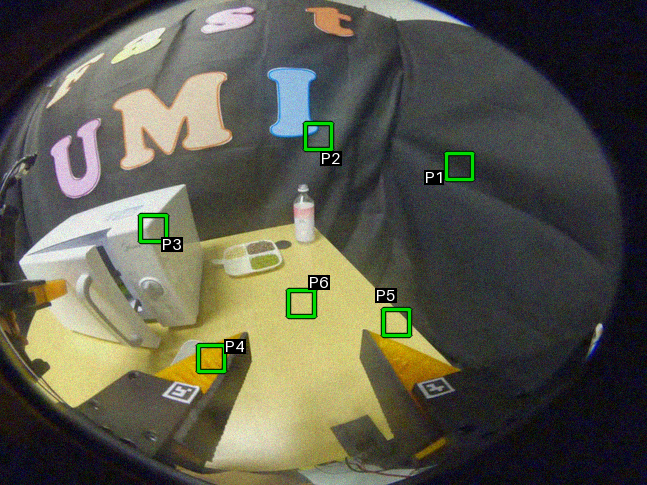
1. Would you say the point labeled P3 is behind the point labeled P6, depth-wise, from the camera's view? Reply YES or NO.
NO
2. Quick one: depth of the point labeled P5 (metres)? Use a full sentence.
From where the picture was taken, the point labeled P5 is about 0.374 metres away.
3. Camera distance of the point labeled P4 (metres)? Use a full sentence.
Looking through the camera, the point labeled P4 is about 0.092 metres away.
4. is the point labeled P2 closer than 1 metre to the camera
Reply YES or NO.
YES
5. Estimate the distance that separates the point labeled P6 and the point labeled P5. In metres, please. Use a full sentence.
In the real scene, the point labeled P6 and the point labeled P5 are separated by 0.199 metres, point to point.
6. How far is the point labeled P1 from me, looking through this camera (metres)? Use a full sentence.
Along the camera's viewing axis, the point labeled P1 is 0.578 metres out.
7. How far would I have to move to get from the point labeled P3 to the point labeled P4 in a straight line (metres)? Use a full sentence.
The estimated distance from the point labeled P4 to the point labeled P3 is 0.258 metres.
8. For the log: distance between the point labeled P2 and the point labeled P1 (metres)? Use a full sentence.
A straight line from the point labeled P2 to the point labeled P1 would be 0.500 metres long.
